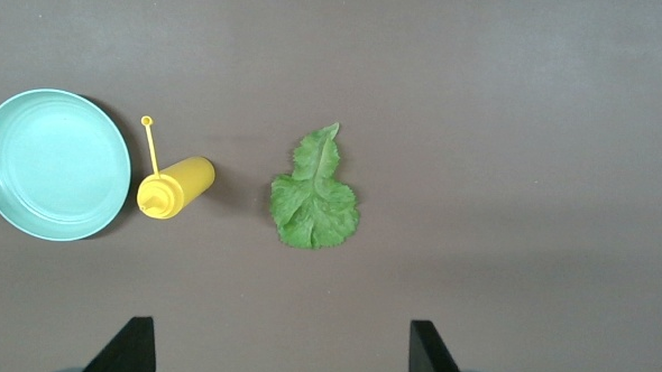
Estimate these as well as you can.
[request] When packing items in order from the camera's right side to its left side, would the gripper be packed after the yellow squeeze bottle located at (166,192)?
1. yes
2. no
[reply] 2.
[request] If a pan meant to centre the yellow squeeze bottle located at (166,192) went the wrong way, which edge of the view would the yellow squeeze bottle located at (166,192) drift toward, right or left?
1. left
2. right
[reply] 1.
